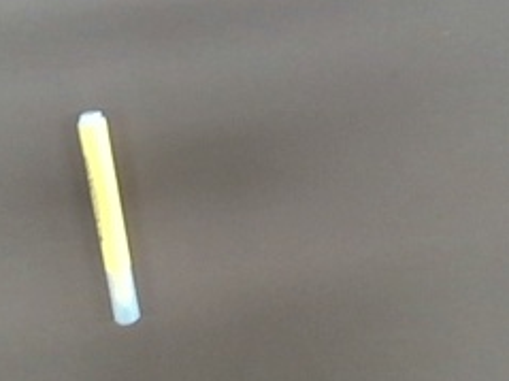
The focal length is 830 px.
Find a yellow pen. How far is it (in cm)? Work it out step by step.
Pixel: (107, 218)
Edge pixels: (89, 111), (129, 324)
Apparent span = sqrt((129 - 89)^2 + (324 - 111)^2) = 217 px
Real span: about 13.6 cm
Distance from the camera = focal length * real span / apparent span = 830 * 13.6 / 217 = 52.0 cm
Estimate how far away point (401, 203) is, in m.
0.510
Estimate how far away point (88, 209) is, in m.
0.498
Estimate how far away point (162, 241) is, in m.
0.505
